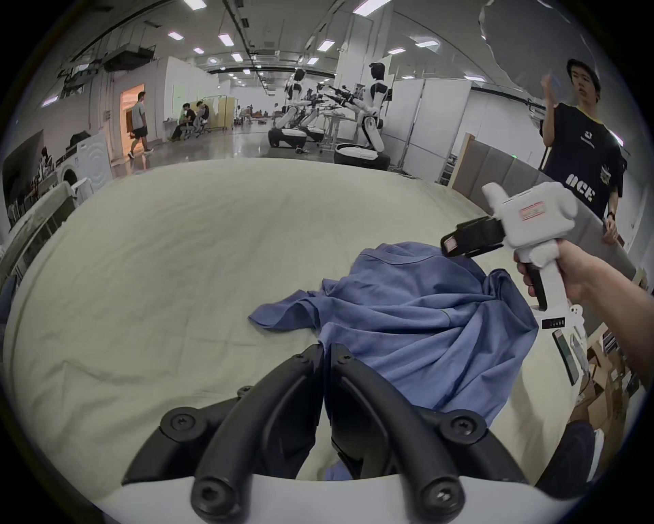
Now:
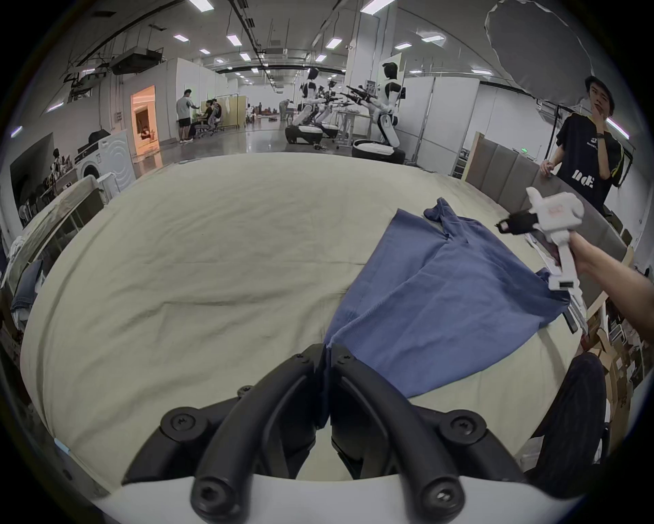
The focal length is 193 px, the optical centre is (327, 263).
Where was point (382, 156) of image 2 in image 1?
[364, 160]
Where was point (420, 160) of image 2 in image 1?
[406, 165]
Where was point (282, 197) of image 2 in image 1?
[197, 221]
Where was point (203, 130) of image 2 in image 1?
[189, 132]
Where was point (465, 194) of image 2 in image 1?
[450, 203]
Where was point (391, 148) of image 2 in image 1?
[375, 153]
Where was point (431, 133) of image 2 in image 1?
[419, 137]
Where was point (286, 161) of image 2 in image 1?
[235, 169]
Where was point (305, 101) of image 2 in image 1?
[290, 103]
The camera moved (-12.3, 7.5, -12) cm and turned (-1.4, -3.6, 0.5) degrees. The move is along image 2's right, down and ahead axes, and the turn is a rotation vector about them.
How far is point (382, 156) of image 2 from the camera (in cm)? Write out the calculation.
Match in image 1: (364, 160)
Lens distortion: too large to triangulate
Depth by eye: about 218.9 cm
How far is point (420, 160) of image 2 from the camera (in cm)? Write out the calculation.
Match in image 1: (406, 165)
Lens distortion: too large to triangulate
Depth by eye: about 287.7 cm
